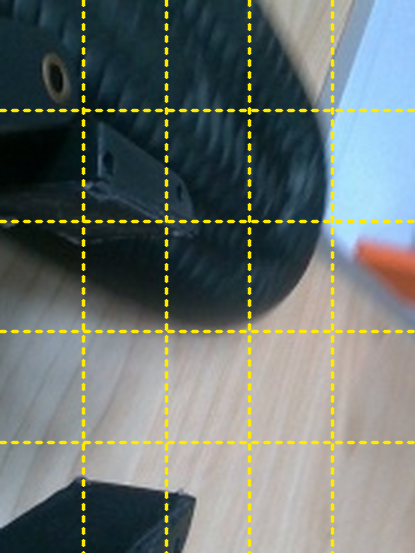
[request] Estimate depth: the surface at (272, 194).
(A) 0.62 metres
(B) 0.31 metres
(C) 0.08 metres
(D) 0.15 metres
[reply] D
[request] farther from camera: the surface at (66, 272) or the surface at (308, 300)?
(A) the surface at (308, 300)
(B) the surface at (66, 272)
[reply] A
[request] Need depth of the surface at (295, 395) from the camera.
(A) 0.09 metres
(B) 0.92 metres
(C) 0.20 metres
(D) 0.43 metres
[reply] C
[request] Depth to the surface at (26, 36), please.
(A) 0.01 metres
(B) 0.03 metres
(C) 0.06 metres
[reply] C
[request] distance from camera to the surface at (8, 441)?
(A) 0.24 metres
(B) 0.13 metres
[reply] B
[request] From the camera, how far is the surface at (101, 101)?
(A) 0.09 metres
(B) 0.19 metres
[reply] A
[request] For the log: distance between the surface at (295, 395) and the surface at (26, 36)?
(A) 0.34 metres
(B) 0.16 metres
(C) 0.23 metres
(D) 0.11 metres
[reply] B
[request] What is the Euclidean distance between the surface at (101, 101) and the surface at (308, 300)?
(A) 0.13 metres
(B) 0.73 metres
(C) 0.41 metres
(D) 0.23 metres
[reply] A
